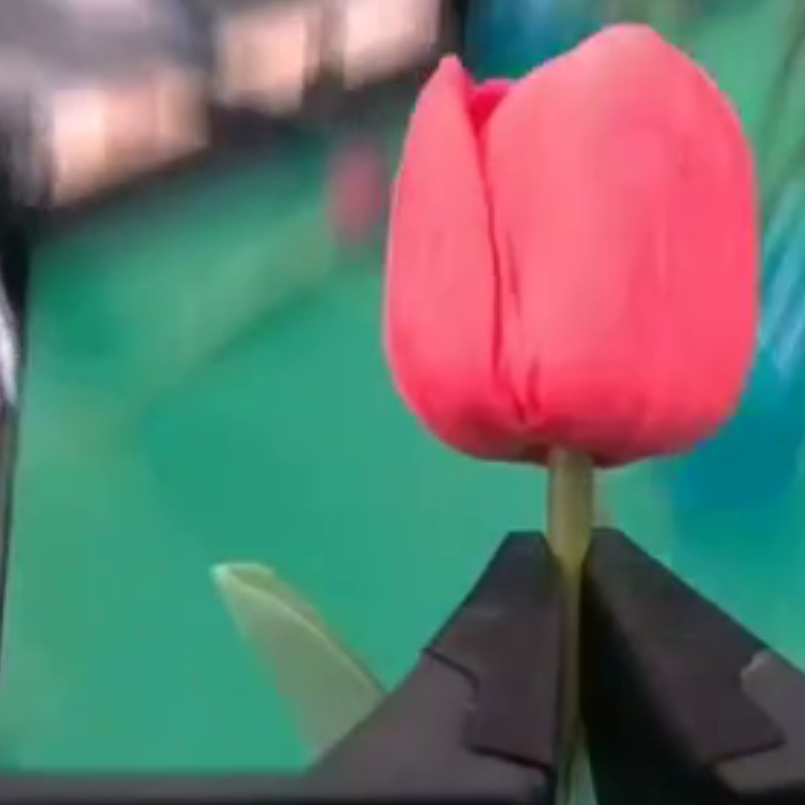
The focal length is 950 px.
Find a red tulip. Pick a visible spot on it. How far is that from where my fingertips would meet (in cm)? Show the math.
Where the fingertips would meet: at (551, 581), depth ~ 10.9 cm
Red tulip: at (571, 245), depth ~ 9.2 cm
Forward = object depth - fingertip depth = 9.2 - 10.9 = -1.7 cm
Right of the fingertips ~ 0.0 cm
Down from the fingertips ~ -3.5 cm
Total distance = sqrt(forward**2 + right**2 + down**2) = sqrt((-1.7)**2 + 0.0**2 + (-3.5)**2) = 3.9 cm
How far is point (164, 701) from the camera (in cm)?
41.3
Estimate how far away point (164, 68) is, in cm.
62.0
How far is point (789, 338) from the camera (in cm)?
32.5
